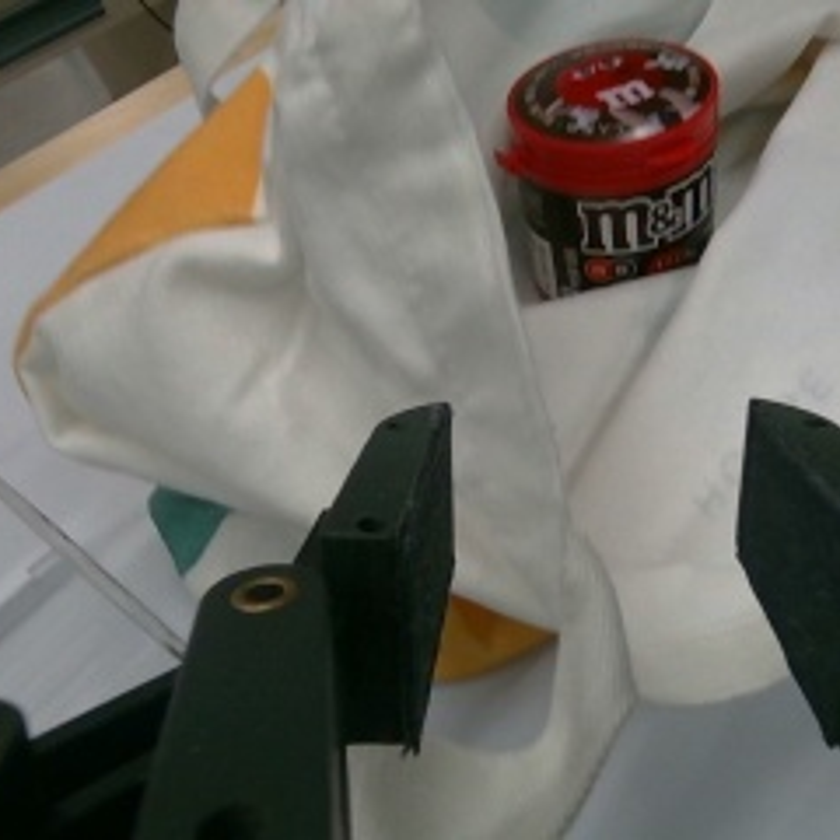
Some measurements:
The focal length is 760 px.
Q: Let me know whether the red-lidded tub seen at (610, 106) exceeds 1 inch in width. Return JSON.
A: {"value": true}
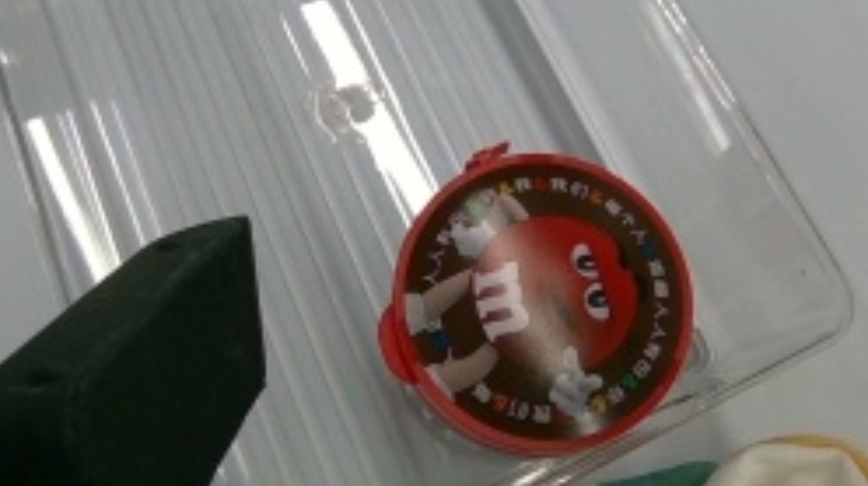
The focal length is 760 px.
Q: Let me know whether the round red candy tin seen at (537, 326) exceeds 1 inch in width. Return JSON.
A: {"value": true}
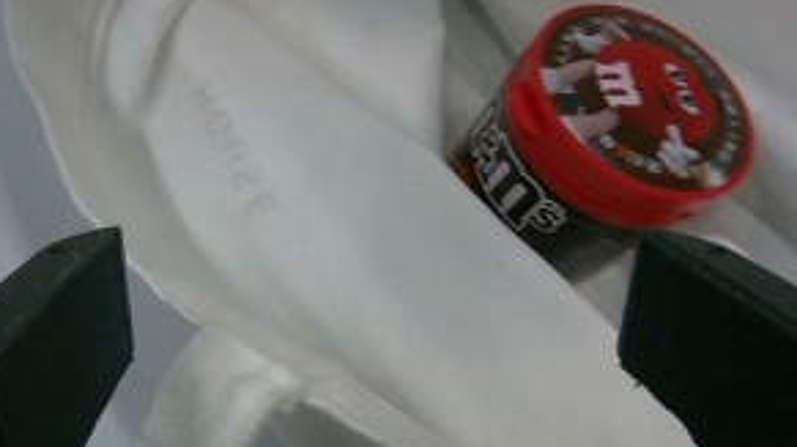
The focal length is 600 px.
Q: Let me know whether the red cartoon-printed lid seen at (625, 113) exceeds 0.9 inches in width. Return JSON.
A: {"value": true}
